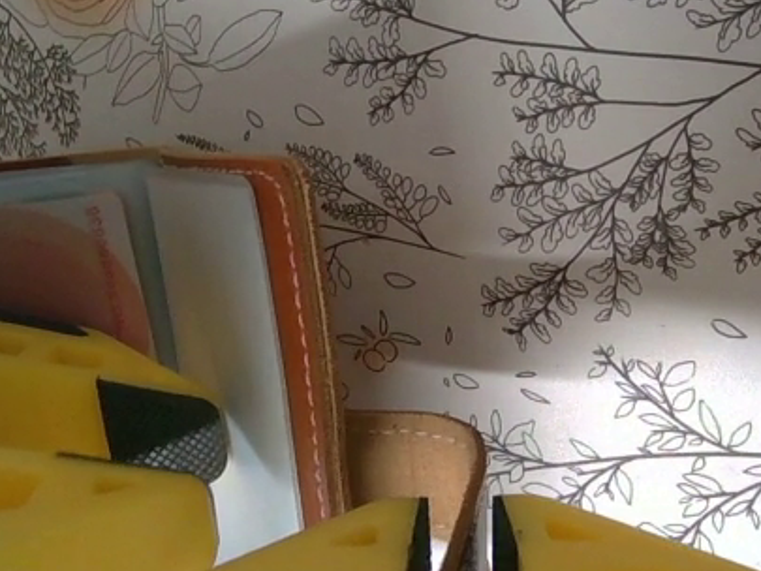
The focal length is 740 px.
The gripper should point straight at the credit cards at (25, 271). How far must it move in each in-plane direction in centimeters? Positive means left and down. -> (+8.8, -0.5)
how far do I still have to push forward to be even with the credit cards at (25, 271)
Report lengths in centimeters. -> 6.4
